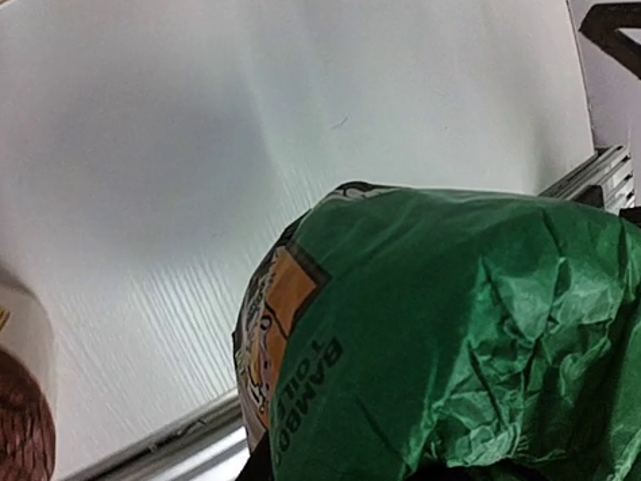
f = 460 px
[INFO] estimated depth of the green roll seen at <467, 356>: 6 cm.
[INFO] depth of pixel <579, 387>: 7 cm.
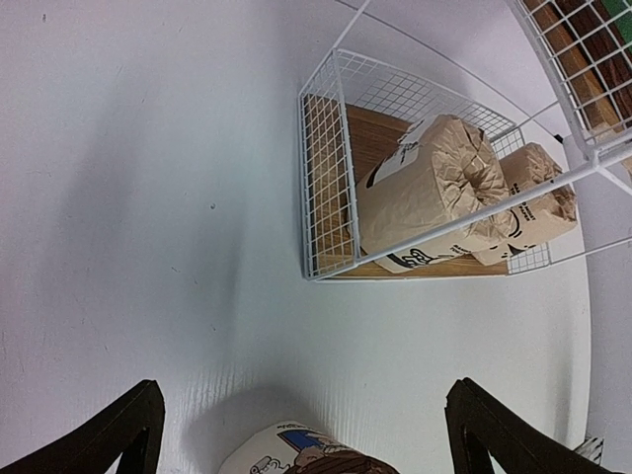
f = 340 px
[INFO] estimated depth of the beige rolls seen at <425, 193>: 22 cm.
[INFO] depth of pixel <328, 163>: 31 cm.
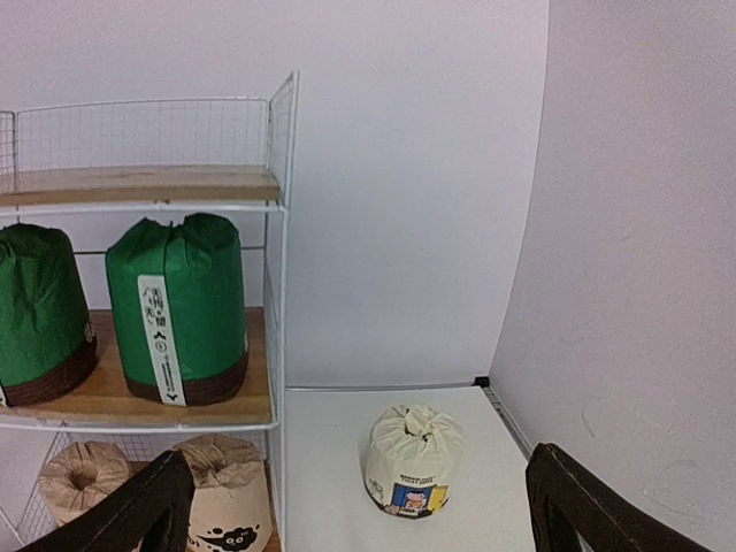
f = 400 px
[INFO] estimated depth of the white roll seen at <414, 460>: 41 cm.
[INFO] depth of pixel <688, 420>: 32 cm.
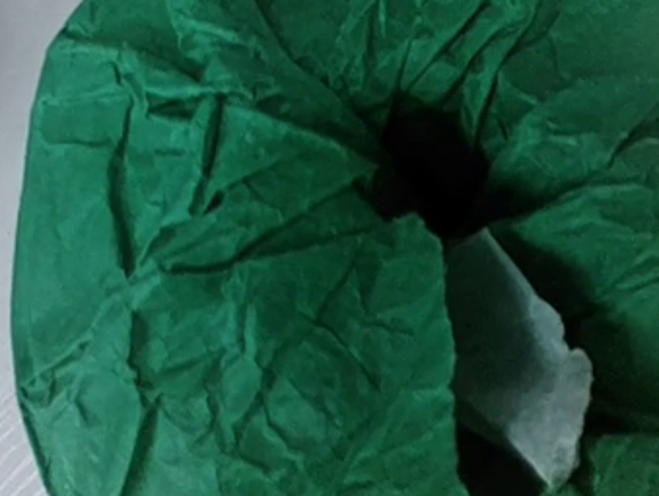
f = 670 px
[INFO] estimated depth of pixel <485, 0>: 9 cm.
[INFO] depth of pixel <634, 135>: 8 cm.
